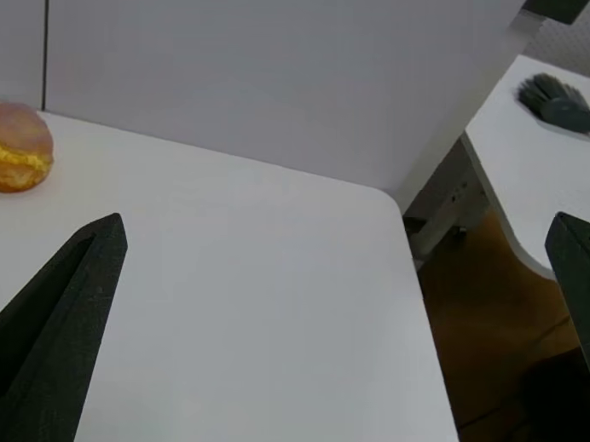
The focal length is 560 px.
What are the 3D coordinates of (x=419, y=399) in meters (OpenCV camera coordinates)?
(0.110, 0.159, 0.482)

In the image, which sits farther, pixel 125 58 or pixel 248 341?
pixel 125 58

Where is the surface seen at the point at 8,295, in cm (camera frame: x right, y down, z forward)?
(-21.7, 5.6, 41.2)

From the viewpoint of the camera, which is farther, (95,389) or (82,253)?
(95,389)

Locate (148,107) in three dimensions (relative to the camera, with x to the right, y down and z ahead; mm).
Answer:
(-146, -112, 556)

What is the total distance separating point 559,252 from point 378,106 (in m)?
0.479

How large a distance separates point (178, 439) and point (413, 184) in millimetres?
404

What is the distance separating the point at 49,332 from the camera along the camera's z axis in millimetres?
82

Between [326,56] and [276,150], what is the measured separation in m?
0.120

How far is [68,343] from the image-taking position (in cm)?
8.6

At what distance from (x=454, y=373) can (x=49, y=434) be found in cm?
155.4

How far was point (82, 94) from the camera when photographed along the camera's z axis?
1.774 ft

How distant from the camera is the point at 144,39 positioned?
50.3 centimetres

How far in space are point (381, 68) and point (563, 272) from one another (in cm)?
45.9

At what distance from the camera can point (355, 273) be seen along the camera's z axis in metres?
0.553

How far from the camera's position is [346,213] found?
1.989 feet

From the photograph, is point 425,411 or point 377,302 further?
point 377,302

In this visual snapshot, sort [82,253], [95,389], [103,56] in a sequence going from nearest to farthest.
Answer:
[82,253] < [95,389] < [103,56]

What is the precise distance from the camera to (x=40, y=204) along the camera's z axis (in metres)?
0.475

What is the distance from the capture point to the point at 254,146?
1.965 feet

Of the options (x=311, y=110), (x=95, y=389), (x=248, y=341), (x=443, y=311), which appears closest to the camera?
(x=95, y=389)

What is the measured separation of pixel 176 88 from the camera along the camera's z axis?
54.2cm

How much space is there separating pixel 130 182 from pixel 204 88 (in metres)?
0.116
